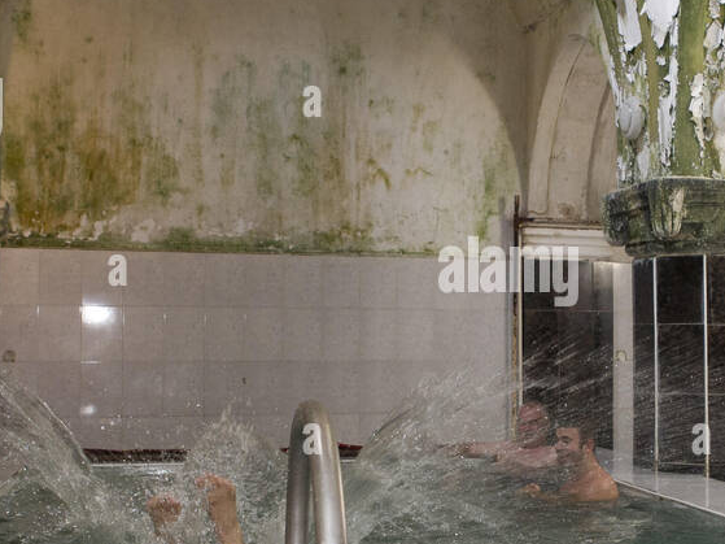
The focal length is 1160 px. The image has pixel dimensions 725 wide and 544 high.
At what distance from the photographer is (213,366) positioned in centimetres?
986

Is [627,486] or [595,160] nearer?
[627,486]

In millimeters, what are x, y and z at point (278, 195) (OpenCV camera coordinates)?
(-710, -657, 10251)

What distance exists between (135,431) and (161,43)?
129 inches

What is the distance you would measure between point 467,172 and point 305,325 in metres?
2.05

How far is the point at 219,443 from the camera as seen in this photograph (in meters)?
9.26

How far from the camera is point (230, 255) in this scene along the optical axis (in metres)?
10.1

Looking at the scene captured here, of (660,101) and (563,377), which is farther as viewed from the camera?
(563,377)

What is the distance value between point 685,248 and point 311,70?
4.41 m

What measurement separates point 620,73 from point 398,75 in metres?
3.26

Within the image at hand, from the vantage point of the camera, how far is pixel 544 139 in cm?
1038

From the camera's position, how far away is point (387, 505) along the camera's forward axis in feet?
22.9

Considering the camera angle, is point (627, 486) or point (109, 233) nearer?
point (627, 486)

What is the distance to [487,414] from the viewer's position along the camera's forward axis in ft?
34.9

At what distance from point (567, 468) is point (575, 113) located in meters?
4.45

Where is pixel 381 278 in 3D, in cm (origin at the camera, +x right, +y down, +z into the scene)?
(18, 6, 1027)

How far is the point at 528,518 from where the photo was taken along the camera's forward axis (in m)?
6.38

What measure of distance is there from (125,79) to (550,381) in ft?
15.1

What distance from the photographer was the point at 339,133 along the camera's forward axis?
34.1ft

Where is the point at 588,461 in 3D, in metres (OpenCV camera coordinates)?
(1.33, 1.12, 6.68)

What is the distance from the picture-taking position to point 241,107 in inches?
404
